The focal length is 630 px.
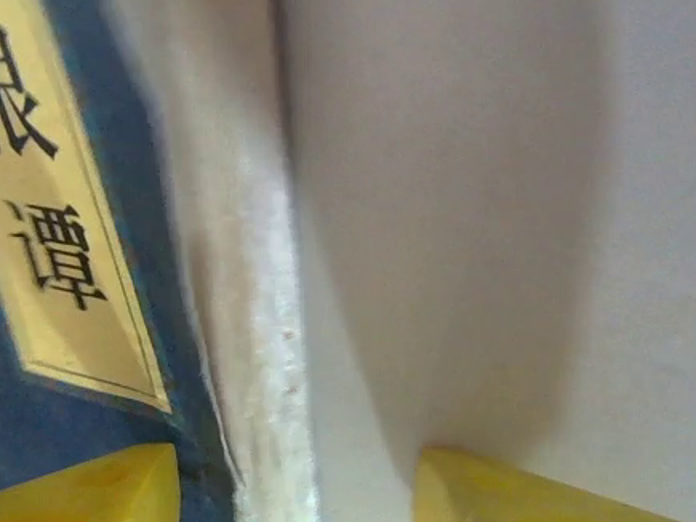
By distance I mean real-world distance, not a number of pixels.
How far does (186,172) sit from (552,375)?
0.169 ft

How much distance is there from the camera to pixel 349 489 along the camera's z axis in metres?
0.100

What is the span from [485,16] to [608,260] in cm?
3.0

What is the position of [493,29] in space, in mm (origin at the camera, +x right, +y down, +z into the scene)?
(15, -24, 66)

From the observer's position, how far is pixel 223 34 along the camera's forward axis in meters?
0.068

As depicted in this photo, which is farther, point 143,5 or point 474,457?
point 474,457

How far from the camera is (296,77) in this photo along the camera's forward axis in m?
0.076

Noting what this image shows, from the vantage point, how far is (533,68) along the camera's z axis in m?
0.067

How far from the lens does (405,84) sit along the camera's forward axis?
72 millimetres

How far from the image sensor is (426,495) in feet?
0.296

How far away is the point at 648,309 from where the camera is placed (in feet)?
0.239

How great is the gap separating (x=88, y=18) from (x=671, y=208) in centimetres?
6.6

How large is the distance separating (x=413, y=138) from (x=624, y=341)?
0.034 metres

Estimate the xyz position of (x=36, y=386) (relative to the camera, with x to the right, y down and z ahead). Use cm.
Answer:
(-5.2, 2.1, 10.0)

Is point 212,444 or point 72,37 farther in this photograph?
point 212,444

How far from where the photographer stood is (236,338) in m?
0.084

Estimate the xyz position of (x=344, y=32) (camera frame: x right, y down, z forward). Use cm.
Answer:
(0.0, -2.6, 7.2)

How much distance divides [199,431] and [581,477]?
53mm

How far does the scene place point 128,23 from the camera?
6.7 cm

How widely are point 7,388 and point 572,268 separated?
0.092m
